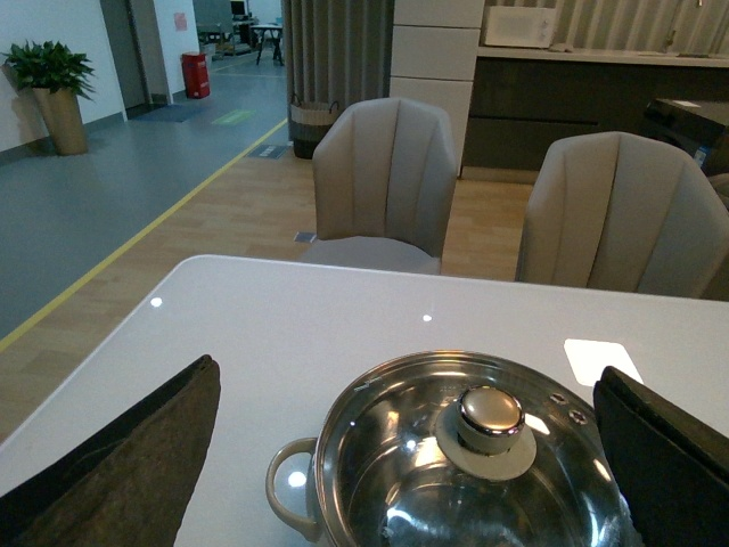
Operator: From this vantage point, how far off is the spot at pixel (349, 443)?
Robot: 36.0 cm
Operator: Okay, how far behind the spot at pixel (330, 329) does the spot at pixel (312, 258) sit?
Robot: 80.2 cm
Operator: State how much farther from the camera the spot at pixel (645, 272) is than the spot at pixel (385, 520).
Robot: 80.7 cm
Operator: Depth reading at the spot at pixel (306, 304)?
Robot: 75.7 cm
